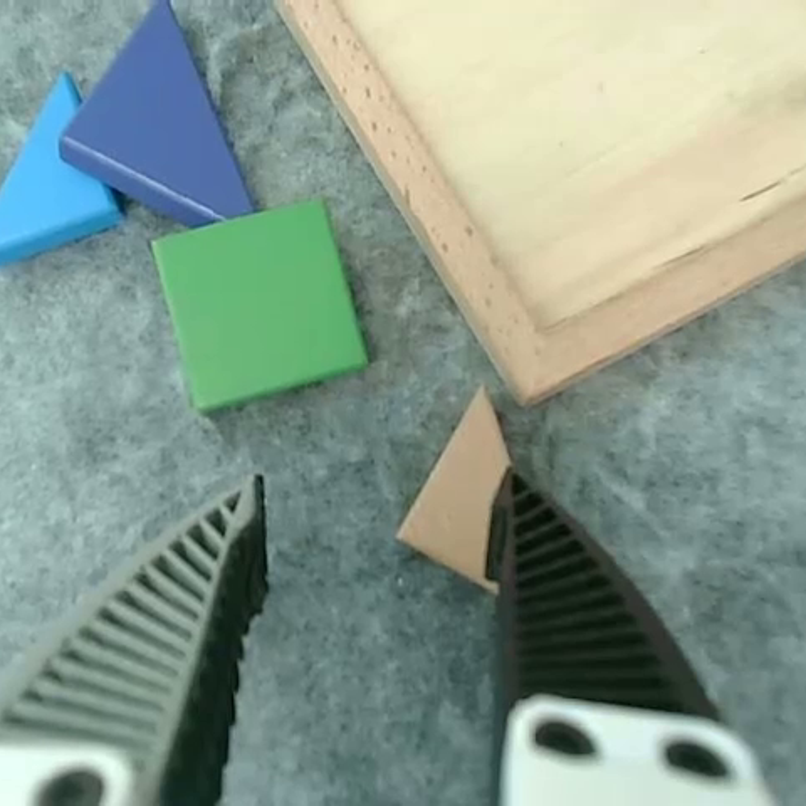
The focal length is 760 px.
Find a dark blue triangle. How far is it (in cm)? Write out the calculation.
Pixel: (155, 126)
Endpoints: (69, 162), (210, 103)
Apparent size = sqrt((210 - 69)^2 + (162 - 103)^2) = 153 px
Physical size: about 2.9 cm
Depth = focal length * physical size / apparent size = 760 * 2.9 / 153 = 14.4 cm
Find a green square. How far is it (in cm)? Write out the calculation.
Pixel: (261, 304)
Endpoints: (237, 218), (282, 389)
Apparent size = sqrt((282 - 237)^2 + (389 - 218)^2) = 177 px
Physical size: about 3.1 cm
Depth = focal length * physical size / apparent size = 760 * 3.1 / 177 = 13.3 cm
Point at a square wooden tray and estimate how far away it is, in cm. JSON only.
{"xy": [447, 219], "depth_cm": 14.3}
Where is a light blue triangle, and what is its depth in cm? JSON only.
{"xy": [36, 195], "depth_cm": 14.8}
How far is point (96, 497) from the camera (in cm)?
14.3
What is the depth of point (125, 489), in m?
0.143
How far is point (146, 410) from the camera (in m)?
0.145
